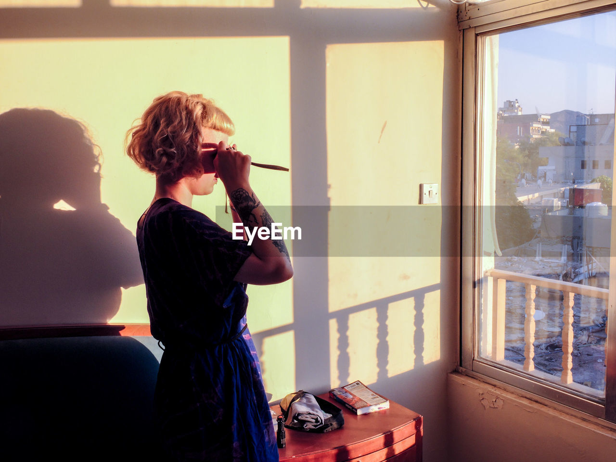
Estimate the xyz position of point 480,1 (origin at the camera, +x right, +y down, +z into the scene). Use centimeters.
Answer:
(79, -106, 217)

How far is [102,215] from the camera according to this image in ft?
5.05

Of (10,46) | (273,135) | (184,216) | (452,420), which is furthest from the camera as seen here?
(452,420)

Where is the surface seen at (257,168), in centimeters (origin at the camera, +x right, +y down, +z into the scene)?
(-19, -24, 181)

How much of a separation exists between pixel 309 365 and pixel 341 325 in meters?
0.22

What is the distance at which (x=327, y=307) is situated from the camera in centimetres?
200

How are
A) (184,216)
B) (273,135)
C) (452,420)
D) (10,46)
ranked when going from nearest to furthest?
(184,216), (10,46), (273,135), (452,420)

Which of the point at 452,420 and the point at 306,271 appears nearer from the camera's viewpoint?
the point at 306,271

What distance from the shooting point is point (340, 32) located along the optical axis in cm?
194

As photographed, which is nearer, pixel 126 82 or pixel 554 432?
pixel 126 82

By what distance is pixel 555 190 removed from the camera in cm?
200

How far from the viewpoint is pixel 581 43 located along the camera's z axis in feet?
6.17

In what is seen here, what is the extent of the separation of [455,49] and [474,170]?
0.60 meters

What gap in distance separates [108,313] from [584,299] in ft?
6.04

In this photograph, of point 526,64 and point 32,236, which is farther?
point 526,64

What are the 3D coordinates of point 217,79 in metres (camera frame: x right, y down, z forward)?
(-0.33, -0.55, 1.69)

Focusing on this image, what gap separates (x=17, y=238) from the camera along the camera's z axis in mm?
1438

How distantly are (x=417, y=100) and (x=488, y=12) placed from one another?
0.51 m

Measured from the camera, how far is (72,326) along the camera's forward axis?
4.88 ft

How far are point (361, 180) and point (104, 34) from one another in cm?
111

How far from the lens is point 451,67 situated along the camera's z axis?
7.47 ft

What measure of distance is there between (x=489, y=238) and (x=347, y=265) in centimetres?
77

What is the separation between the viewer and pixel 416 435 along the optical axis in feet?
5.87
